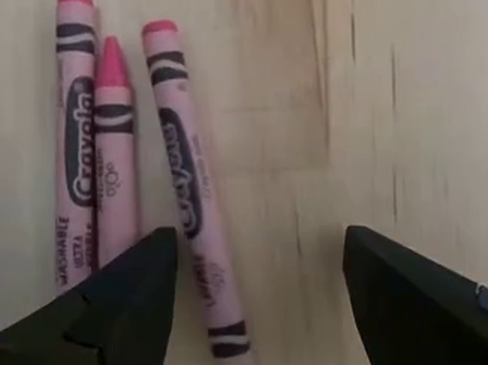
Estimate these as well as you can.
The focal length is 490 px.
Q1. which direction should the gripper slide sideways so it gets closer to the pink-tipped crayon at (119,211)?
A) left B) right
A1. A) left

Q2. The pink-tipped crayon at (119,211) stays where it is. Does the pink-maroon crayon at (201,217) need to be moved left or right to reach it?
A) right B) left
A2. B) left

